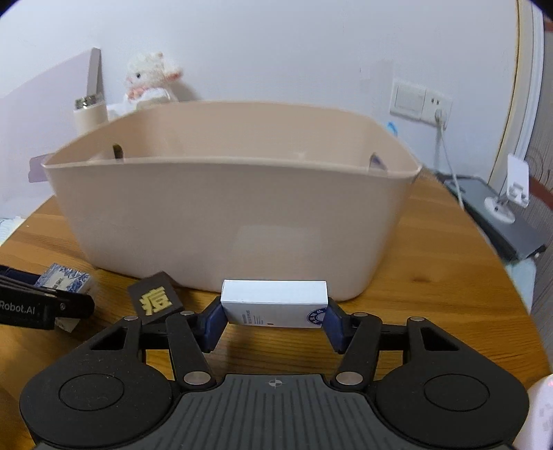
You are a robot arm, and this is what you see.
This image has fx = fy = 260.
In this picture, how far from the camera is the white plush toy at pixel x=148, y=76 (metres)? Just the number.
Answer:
0.42
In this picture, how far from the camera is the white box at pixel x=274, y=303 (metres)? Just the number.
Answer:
0.12
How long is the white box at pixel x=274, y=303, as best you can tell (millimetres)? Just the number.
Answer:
50
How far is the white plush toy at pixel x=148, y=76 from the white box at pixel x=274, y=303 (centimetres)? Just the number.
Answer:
56
